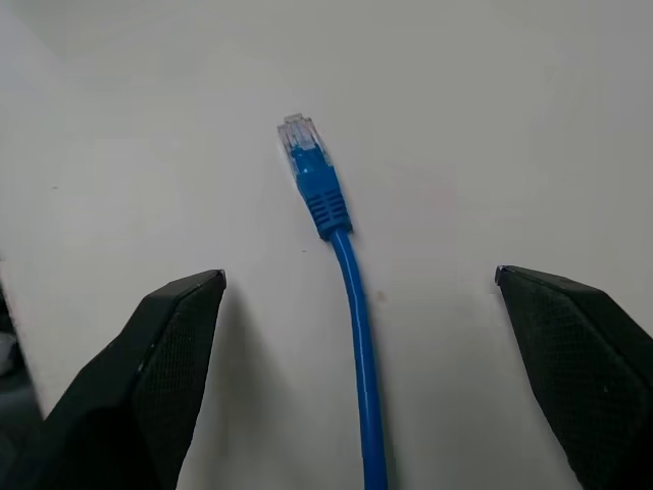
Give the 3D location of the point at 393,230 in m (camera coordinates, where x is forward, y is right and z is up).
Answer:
(0.117, 0.021, 0.004)

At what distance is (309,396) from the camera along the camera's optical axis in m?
0.098

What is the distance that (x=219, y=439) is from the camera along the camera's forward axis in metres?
0.094

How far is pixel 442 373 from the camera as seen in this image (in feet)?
0.324

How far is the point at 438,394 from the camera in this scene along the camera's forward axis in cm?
9.5

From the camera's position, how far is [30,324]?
0.360ft

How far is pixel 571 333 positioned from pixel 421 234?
51 mm

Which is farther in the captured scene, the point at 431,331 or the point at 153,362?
the point at 431,331

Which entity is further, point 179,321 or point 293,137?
point 293,137

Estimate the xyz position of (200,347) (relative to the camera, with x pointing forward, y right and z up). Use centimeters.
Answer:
(8.2, -2.5, -2.1)

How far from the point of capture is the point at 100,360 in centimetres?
6.1

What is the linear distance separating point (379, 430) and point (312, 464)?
0.018 meters

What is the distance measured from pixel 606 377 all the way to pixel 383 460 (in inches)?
1.86

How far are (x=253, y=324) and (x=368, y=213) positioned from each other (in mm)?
46

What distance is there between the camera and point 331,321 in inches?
4.18

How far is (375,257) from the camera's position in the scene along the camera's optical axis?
0.114 metres

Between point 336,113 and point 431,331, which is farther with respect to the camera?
point 336,113

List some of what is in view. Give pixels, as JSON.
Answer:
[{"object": "cord", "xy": [352, 286]}]
